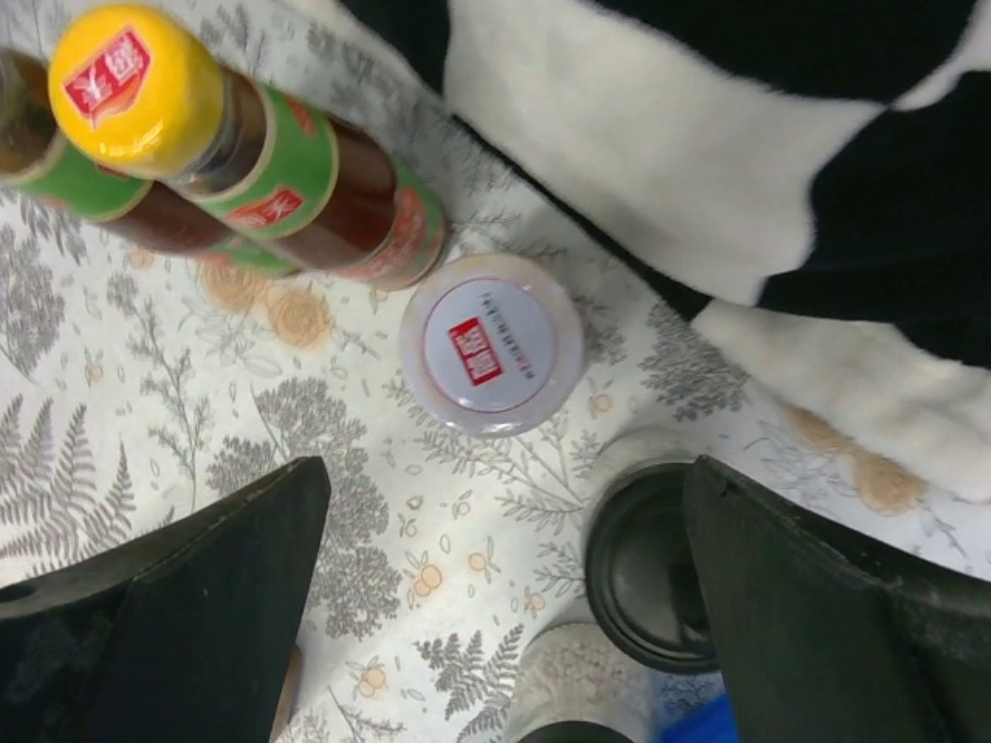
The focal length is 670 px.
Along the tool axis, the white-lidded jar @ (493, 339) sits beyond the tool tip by 2.7 inches.
